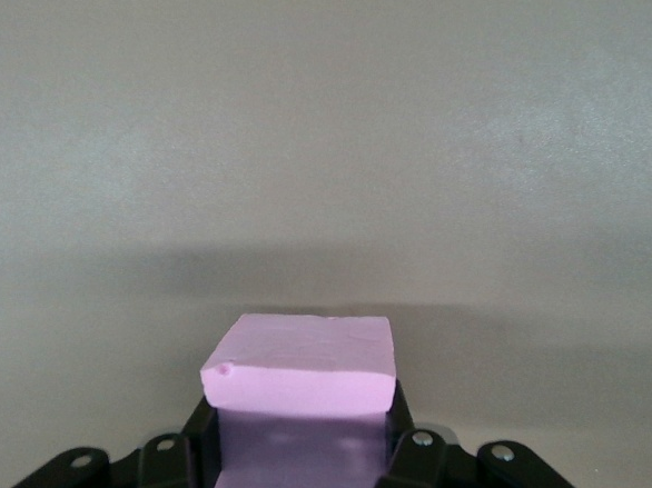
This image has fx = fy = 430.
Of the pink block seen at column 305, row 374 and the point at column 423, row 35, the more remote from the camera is the point at column 423, row 35.
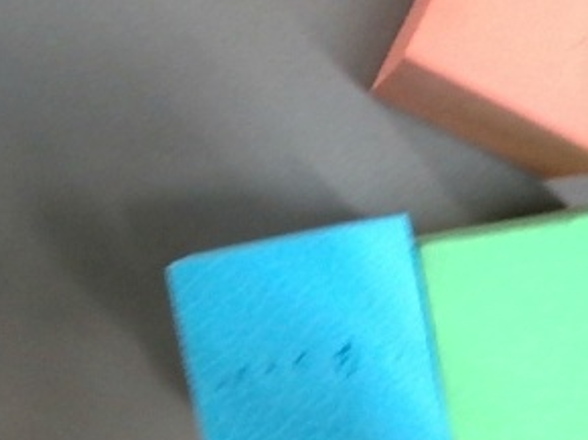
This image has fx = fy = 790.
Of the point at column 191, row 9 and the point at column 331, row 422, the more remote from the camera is the point at column 191, row 9.
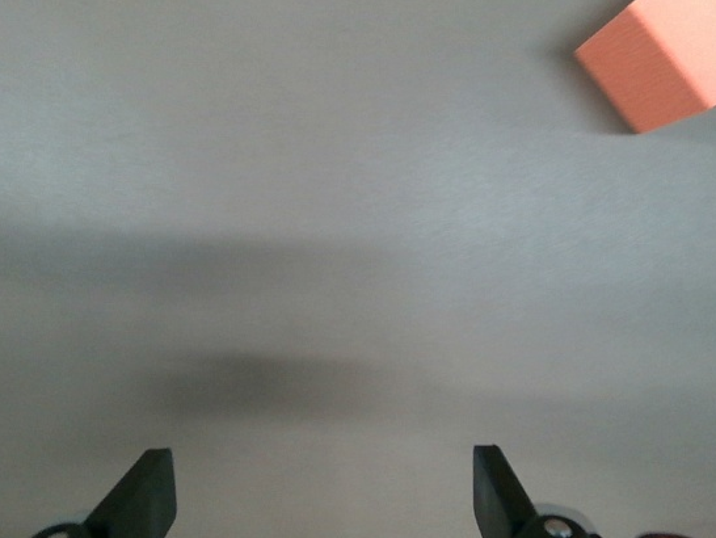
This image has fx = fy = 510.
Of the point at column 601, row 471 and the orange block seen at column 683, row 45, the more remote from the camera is the point at column 601, row 471.
